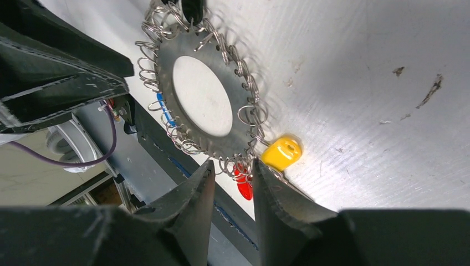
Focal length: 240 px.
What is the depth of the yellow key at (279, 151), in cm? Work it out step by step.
Physical size ≈ 2.2 cm
Endpoints: (272, 143), (290, 165)
Apparent size = √((290 - 272)² + (165 - 143)²) = 28 px
Distance from the camera = focal length · physical size / apparent size = 240 · 2.2 / 28 = 18.9 cm
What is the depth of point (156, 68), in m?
0.260
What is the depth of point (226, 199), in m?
0.319
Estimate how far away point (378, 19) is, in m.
0.107
